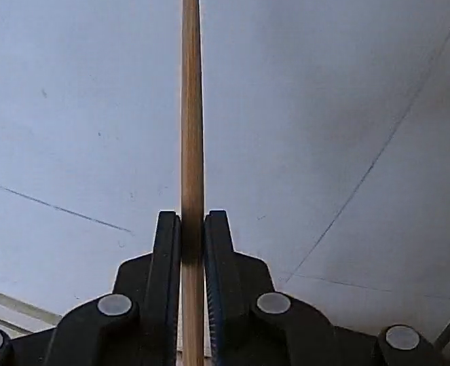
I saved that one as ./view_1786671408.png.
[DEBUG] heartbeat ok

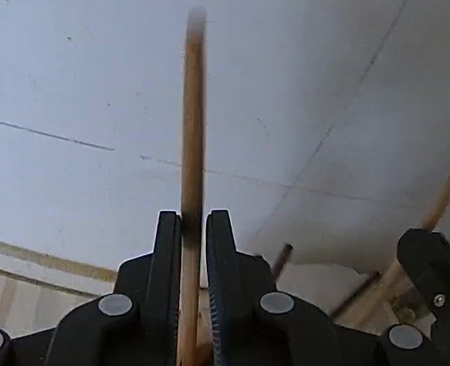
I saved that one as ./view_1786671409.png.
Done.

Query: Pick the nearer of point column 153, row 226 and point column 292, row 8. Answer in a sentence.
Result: Point column 292, row 8 is in front.
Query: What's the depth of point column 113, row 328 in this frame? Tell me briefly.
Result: 7.2 cm.
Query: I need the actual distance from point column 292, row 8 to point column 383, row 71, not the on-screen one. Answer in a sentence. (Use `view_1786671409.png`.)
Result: The distance is about 6.1 cm.
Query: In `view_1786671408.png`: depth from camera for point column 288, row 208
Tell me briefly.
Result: Somewhere near 24.9 cm.
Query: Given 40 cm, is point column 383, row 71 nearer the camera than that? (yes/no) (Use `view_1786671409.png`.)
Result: yes
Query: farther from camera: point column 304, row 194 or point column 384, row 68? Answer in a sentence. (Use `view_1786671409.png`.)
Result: Point column 304, row 194 is farther.
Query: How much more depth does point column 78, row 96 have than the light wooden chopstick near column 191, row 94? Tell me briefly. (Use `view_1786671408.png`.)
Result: 7.5 cm behind.
